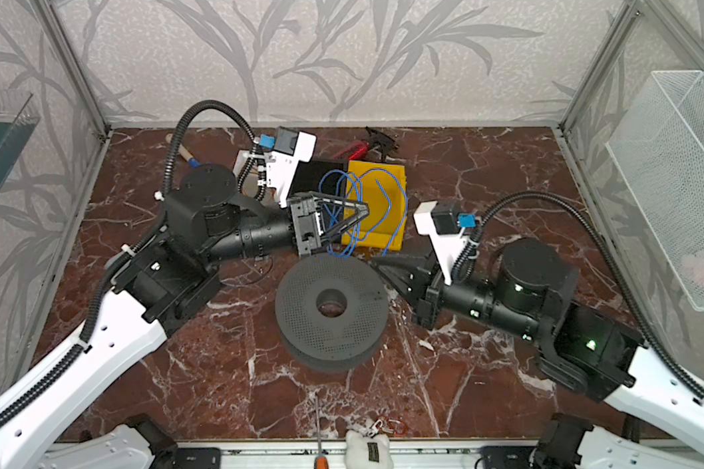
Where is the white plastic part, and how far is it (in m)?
(368, 458), 0.735 m
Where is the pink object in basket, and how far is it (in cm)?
(696, 266), 74.9 cm
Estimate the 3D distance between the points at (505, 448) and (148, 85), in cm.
104.2
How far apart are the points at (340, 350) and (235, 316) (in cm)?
22.1
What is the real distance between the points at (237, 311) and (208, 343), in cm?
7.7
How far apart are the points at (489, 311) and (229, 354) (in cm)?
50.3
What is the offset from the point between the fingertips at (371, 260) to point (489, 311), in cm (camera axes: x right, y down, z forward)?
12.5, 4.3, -8.1
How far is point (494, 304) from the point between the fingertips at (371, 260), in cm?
15.9
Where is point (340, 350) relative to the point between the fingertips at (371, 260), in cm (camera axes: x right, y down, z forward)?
-3.1, 18.3, 17.5
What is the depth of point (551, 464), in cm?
65.8
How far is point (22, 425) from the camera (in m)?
0.405
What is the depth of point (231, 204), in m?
0.495
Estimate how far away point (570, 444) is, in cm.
64.9
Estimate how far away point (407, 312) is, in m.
0.926
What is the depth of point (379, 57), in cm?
114.1
